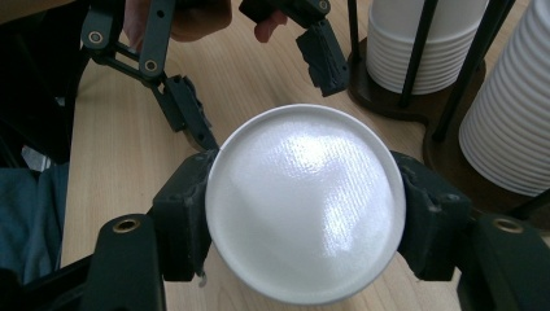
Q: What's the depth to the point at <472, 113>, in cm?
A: 17.4
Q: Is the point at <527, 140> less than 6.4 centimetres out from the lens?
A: No
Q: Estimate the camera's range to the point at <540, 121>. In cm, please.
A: 12.8
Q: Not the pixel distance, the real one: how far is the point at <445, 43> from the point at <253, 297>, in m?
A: 0.206
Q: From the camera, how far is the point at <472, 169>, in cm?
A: 18.1
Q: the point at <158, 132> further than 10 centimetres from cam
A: Yes
